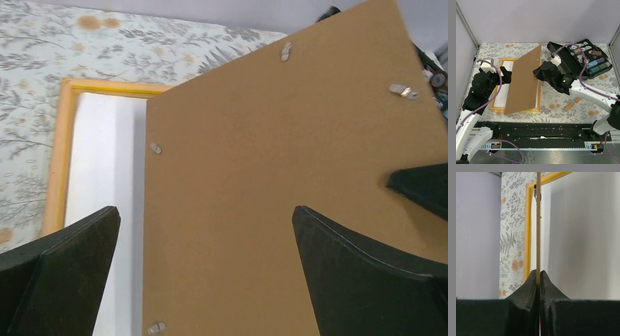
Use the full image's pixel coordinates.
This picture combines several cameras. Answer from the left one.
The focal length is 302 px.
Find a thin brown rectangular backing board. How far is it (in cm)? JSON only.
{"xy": [277, 176], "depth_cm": 28.2}
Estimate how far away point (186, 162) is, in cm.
34.1
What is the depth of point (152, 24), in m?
0.59
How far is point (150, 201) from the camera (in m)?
0.35
